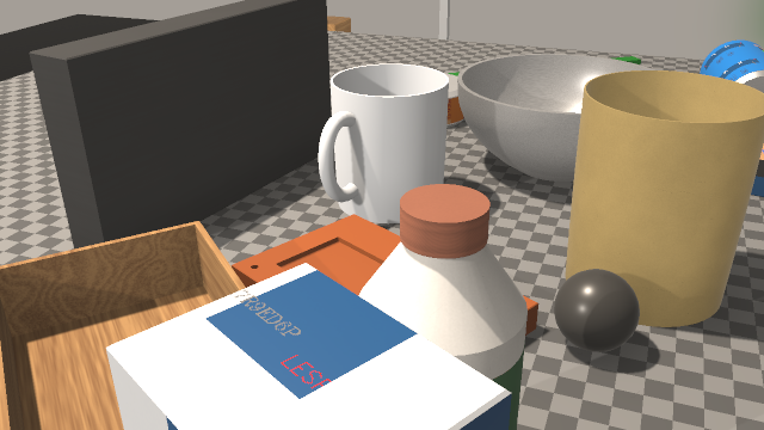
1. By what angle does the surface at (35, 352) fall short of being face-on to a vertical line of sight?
0°
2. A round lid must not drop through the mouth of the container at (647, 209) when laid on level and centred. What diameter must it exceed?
9 cm
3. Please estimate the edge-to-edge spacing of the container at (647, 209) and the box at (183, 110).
24 cm
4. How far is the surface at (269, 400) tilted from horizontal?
0°
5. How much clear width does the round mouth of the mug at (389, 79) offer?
8 cm
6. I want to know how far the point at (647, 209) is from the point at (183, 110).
30 cm
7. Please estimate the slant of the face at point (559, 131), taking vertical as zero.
10°
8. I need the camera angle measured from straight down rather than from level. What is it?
63°
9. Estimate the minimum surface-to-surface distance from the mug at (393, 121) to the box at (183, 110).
6 cm
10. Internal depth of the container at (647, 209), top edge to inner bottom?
12 cm
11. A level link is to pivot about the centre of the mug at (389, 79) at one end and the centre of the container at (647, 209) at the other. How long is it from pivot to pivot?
19 cm
